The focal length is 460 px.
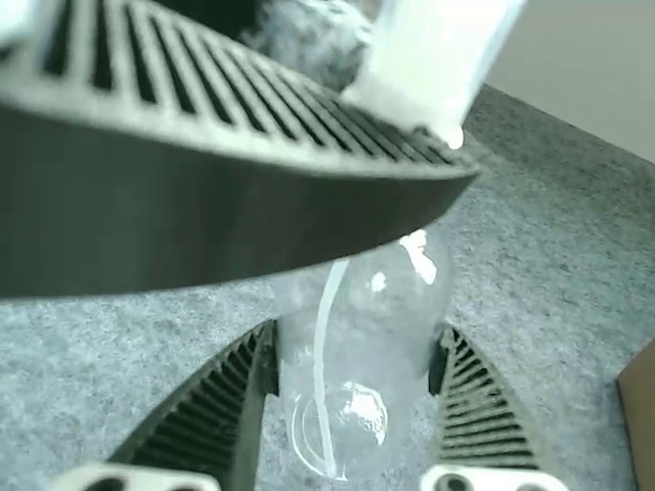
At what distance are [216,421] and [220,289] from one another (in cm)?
15.3

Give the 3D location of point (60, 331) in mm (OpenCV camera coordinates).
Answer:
(-125, 39, 209)

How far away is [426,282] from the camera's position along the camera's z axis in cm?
10.2

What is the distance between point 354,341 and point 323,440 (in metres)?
0.04

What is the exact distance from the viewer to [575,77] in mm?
407

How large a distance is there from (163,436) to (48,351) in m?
0.15

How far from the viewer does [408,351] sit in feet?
0.37

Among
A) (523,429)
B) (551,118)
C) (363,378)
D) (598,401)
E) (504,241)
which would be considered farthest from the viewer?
(551,118)

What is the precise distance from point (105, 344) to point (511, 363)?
19.4 centimetres

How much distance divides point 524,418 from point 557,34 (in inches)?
16.13

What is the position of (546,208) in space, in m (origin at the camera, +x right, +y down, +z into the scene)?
(0.148, -0.027, 0.331)

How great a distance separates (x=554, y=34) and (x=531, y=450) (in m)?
0.42

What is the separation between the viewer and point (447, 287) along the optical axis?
107 millimetres

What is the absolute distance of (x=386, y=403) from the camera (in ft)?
0.41

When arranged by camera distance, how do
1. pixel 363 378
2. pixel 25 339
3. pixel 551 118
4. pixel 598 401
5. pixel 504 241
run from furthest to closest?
pixel 551 118 > pixel 504 241 > pixel 598 401 > pixel 25 339 > pixel 363 378

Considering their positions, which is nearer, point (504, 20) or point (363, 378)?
point (504, 20)

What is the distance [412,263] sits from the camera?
0.10m

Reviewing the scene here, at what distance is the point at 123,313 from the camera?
22.0cm

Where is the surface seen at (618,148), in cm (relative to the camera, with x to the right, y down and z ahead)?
(24.5, -8.5, 40.6)

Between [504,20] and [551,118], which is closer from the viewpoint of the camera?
[504,20]

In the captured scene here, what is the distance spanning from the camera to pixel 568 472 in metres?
0.20

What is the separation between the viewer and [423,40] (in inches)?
2.56

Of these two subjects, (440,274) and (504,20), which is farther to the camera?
(440,274)
